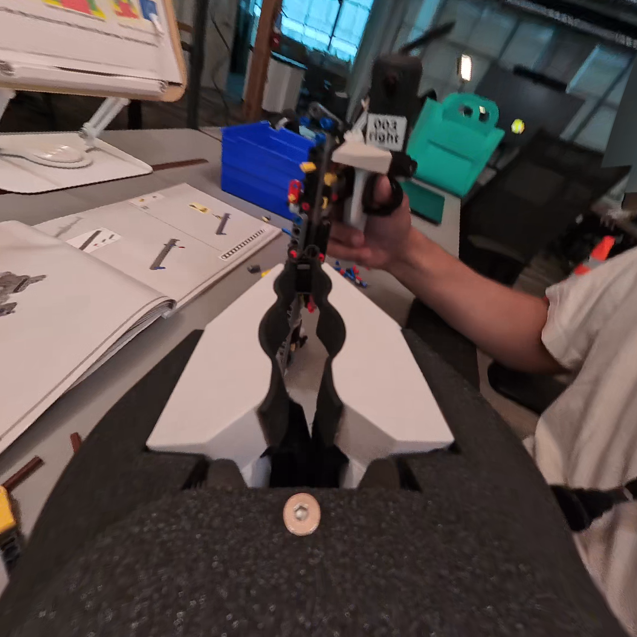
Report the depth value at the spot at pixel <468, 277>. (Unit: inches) 15.6
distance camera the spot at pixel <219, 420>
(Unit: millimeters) 69
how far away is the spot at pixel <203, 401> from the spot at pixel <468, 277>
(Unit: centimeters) 39.7
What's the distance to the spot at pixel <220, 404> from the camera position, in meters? 0.073
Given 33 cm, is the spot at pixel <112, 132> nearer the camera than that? No.
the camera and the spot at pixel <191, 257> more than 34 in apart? No.
